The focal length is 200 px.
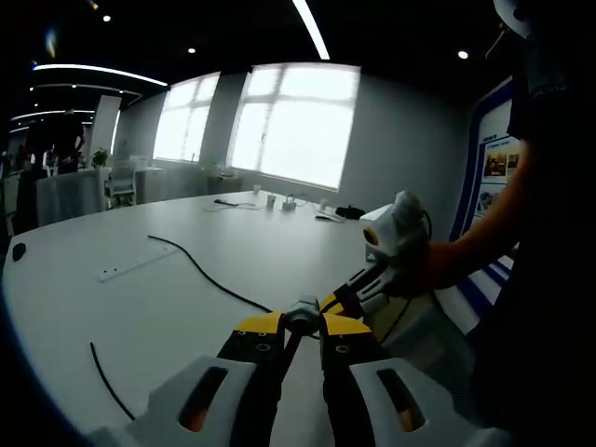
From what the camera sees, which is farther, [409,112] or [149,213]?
[409,112]

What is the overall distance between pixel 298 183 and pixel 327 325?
2571mm

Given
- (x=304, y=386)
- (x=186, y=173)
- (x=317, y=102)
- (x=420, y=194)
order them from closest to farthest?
(x=304, y=386)
(x=186, y=173)
(x=420, y=194)
(x=317, y=102)

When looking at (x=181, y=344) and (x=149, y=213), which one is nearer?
(x=181, y=344)

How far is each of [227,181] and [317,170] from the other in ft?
4.11

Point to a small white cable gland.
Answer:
[303, 314]

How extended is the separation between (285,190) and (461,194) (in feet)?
7.34

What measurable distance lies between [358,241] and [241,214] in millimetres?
685

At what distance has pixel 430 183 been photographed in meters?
2.00

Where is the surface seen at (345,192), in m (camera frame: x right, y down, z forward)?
(0.547, -0.420, 2.408)

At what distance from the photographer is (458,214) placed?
5.409 feet

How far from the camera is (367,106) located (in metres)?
2.08

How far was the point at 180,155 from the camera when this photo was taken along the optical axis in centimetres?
328.8

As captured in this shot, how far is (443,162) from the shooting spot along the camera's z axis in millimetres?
1875

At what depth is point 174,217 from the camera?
812mm

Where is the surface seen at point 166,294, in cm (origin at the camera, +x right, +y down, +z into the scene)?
(-30.4, 15.5, 34.9)

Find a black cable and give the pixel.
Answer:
(201, 271)

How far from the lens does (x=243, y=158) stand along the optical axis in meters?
2.85

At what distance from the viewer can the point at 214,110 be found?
9.194ft
